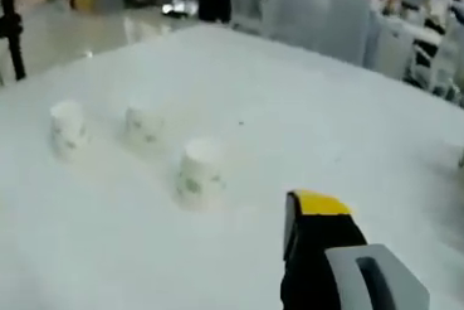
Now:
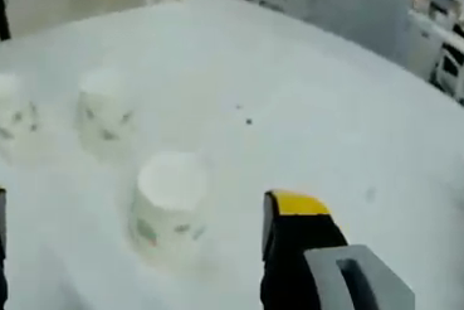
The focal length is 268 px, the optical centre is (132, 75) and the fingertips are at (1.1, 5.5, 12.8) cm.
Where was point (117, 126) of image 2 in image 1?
[157, 131]
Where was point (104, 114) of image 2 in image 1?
[148, 123]
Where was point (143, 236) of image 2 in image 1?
[193, 191]
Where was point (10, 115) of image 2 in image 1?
[77, 130]
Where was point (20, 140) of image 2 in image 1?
[81, 149]
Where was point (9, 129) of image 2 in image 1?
[74, 141]
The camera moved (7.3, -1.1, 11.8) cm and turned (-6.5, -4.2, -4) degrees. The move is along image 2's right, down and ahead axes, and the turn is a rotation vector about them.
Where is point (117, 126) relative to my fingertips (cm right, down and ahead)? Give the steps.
Same point in image 1: (157, 131)
Lens distortion: small
Without the rotation = (157, 131) rotated by (6.5, 4.2, 4) degrees = (173, 103)
Shift in x = 173 − 117 = 56 px
Pixels from centre = 173 − 132 = 41 px
Depth = (focal length × move right − pixels from centre × move ahead) / shift = (268 × 7.3 − 41 × 11.8) / 56 = (1956.4 − 483.8) / 56 = 1472.6 / 56 = 26.3 cm
Right of the camera = (x − centre x) × depth / focal length = (117 − 132) × 26.3 / 268 = -1.5 cm
Down from the camera = (y − centre y) × depth / focal length = (126 − 75) × 26.3 / 268 = 5.0 cm
From the fingertips = (right, down, depth) − fingertips = (-1.5, 5.0, 26.3) − (1.1, 5.5, 12.8) = (-2.6, -0.5, 13.5) cm
If I closed now, would that point be between the fingertips? no
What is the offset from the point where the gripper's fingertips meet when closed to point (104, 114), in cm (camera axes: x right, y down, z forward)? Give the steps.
Same point in image 1: (148, 123)
Lens distortion: small
Without the rotation = (148, 123) rotated by (6.5, 4.2, 4) degrees = (165, 94)
Shift in x = 165 − 104 = 61 px
Pixels from centre = 165 − 132 = 33 px
Depth = (focal length × move right − pixels from centre × move ahead) / shift = (268 × 7.3 − 33 × 11.8) / 61 = (1956.4 − 389.4) / 61 = 1567 / 61 = 25.7 cm
Right of the camera = (x − centre x) × depth / focal length = (104 − 132) × 25.7 / 268 = -2.7 cm
Down from the camera = (y − centre y) × depth / focal length = (114 − 75) × 25.7 / 268 = 3.7 cm
From the fingertips = (right, down, depth) − fingertips = (-2.7, 3.7, 25.7) − (1.1, 5.5, 12.8) = (-3.8, -1.8, 12.9) cm
If I closed now, would that point be between the fingertips? no
